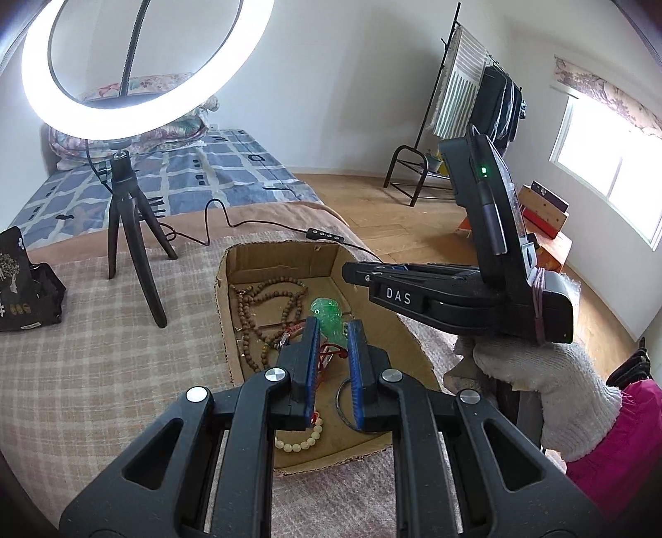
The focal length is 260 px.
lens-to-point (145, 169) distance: 62.3 centimetres.
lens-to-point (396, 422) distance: 6.3 centimetres.
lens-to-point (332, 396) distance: 23.3 centimetres.
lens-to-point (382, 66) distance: 144.1 centimetres.
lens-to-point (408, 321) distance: 34.9 centimetres.
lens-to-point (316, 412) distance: 21.0 centimetres.
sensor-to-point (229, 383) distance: 22.3 centimetres.
